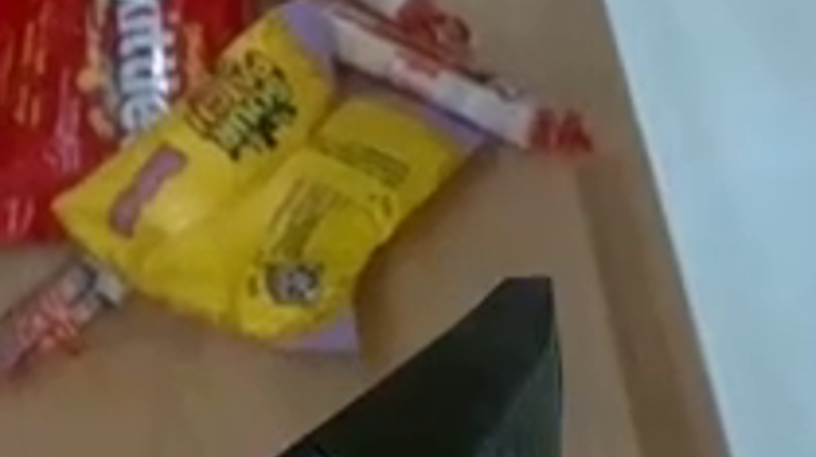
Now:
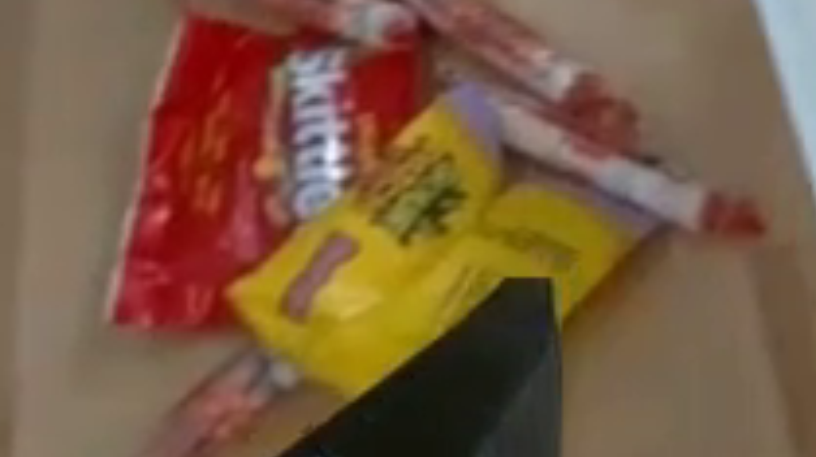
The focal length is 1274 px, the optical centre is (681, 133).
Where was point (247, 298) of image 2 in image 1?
[73, 211]
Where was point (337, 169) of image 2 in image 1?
[164, 82]
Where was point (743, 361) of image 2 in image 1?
[571, 271]
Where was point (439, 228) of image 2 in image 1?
[270, 142]
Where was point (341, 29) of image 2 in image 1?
out of view
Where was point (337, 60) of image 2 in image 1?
out of view
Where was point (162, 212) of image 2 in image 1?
out of view
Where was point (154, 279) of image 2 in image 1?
out of view
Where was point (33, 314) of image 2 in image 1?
out of view
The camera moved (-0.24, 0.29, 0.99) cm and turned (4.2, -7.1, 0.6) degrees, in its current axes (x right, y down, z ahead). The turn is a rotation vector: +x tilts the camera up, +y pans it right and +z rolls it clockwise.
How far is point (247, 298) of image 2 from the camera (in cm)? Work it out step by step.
Match in image 1: (73, 211)
Lens distortion: small
Without the rotation = (73, 211) rotated by (-4.2, 7.1, -0.6) degrees = (255, 305)
Shift in x = 255 - 247 = 8 px, too small to triangulate
Depth by eye ≈ 27.2 cm
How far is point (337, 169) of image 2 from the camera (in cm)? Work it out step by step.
Match in image 1: (164, 82)
Lens distortion: small
Without the rotation = (164, 82) rotated by (-4.2, 7.1, -0.6) degrees = (340, 180)
Shift in y = 180 - 169 = 11 px
Pixels from centre = 180 - 133 = 47 px
Depth = (focal length · move down - pixels from centre · move ahead) / shift = (1274 · 0.29 - 47 · 0.99) / 11 = (369.46 - 46.53) / 11 = 322.93 / 11 = 29.4 cm
